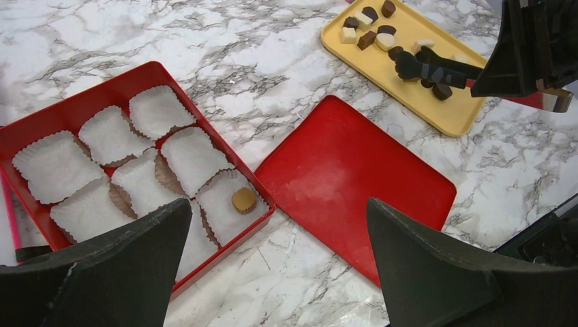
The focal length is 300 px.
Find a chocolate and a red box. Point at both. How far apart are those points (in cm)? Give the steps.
Chocolate: pixel (368, 39), depth ≈ 52.2 cm
Red box: pixel (65, 116), depth ≈ 34.8 cm
Gap in the image plane ≈ 43.9 cm
Depth gap = 52.2 − 34.8 = 17.4 cm
Total distance = √(gap in the image plane² + depth gap²) = √(43.9² + 17.4²) = 47.2 cm
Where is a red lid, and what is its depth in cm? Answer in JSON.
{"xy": [338, 165], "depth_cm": 43.0}
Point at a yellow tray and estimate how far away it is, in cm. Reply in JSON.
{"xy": [450, 115], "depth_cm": 51.1}
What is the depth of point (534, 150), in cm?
51.9
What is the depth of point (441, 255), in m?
0.078
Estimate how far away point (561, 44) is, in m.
0.270
